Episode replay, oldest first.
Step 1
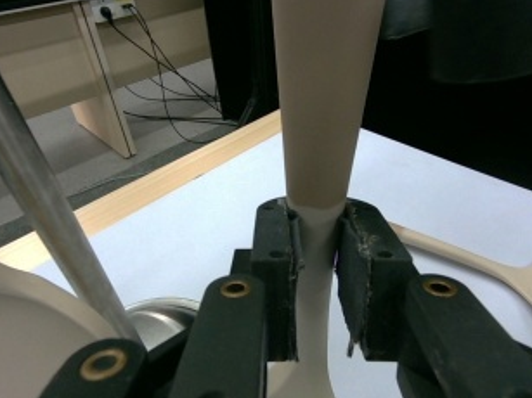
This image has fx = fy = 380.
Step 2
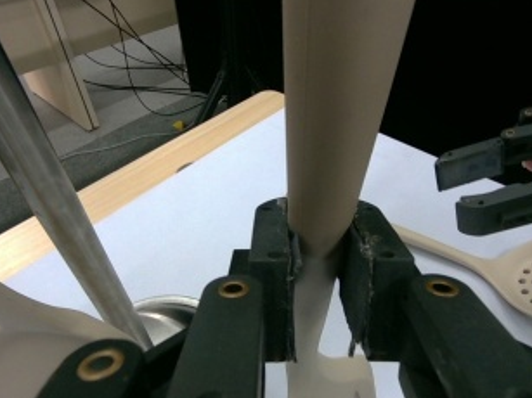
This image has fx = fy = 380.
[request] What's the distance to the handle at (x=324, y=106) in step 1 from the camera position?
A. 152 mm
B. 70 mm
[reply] B
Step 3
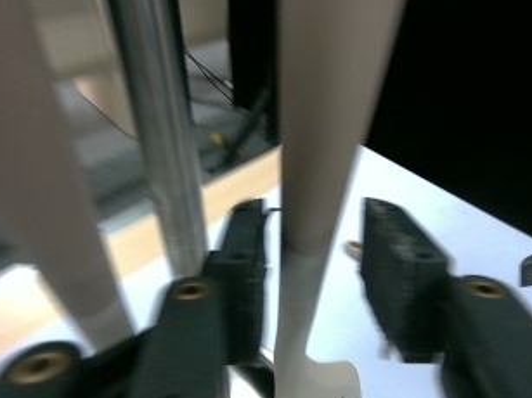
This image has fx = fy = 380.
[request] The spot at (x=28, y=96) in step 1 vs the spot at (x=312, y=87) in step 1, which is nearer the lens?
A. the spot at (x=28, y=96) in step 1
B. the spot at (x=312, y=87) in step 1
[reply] B
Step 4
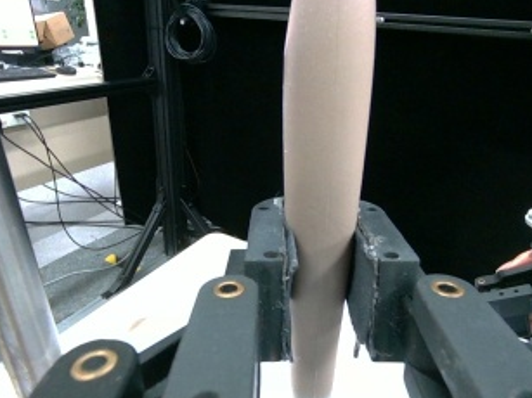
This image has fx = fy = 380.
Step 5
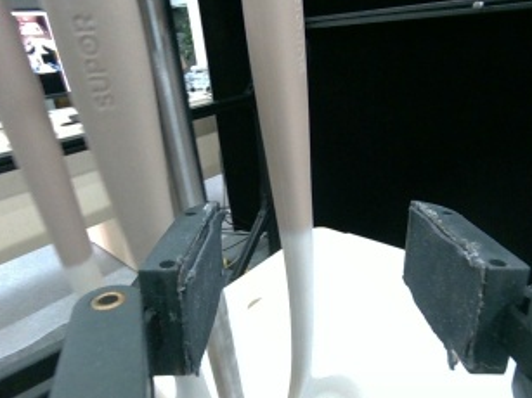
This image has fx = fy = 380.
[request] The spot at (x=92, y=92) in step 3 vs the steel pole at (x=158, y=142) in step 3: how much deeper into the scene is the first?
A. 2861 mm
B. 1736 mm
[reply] B
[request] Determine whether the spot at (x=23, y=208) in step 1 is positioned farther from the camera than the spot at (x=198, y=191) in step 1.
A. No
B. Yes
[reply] A
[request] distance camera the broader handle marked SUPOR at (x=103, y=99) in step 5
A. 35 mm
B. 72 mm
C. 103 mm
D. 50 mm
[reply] C
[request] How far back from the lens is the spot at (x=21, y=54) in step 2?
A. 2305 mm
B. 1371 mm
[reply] B
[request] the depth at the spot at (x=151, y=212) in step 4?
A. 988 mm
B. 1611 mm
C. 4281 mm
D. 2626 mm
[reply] B
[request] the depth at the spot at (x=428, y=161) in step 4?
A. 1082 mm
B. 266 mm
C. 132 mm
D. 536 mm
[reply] A
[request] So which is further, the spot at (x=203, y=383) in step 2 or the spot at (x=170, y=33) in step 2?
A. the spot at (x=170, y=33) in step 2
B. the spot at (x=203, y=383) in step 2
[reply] A
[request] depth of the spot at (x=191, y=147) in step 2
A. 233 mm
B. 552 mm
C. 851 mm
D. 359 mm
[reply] B
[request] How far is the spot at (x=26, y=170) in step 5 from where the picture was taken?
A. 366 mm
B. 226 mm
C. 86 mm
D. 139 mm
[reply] D
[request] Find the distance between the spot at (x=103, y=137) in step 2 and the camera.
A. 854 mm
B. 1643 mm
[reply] B
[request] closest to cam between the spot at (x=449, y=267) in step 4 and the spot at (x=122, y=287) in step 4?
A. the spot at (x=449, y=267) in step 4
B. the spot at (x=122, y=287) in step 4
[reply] A
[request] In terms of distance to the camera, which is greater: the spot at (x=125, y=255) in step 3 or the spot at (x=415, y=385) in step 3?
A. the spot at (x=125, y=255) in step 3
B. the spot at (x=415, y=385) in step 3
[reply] A
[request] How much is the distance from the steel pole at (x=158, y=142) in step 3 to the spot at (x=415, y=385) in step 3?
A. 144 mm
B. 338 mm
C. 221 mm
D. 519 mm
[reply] B
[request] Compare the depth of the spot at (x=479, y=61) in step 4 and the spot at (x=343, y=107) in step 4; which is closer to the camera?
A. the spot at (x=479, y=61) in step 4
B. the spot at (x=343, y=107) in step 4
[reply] B
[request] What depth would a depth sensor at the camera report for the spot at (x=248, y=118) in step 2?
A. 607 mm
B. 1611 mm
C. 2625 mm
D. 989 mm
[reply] A
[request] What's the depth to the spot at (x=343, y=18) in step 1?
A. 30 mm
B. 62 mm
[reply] B
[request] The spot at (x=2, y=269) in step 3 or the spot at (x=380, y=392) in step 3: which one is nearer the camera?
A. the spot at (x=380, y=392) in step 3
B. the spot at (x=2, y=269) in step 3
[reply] A
